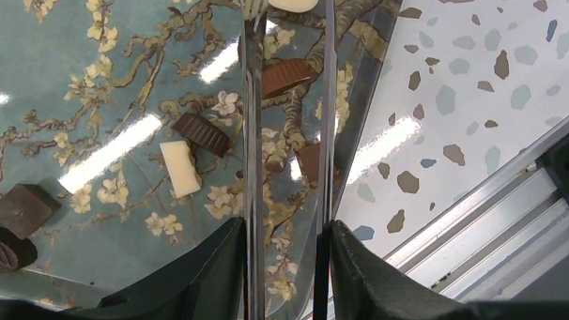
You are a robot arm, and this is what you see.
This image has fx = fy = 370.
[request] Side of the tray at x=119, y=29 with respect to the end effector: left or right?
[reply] Left
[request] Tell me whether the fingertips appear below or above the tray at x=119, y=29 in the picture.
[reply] Below
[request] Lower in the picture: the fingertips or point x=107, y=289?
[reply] Point x=107, y=289
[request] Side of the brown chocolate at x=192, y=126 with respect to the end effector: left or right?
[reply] Left
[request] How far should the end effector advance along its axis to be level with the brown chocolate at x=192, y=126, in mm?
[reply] 88 mm
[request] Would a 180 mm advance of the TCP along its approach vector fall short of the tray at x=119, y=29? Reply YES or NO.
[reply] NO
